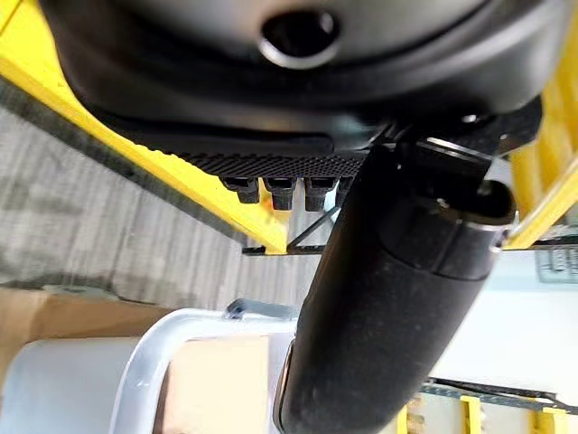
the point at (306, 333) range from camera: 8.5 cm.
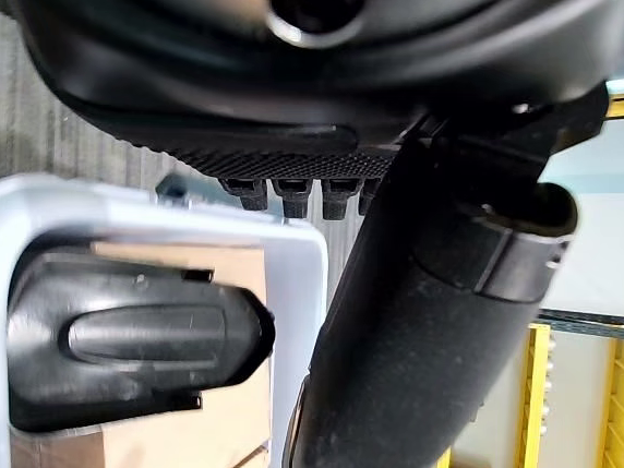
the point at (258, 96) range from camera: 5.8 cm.
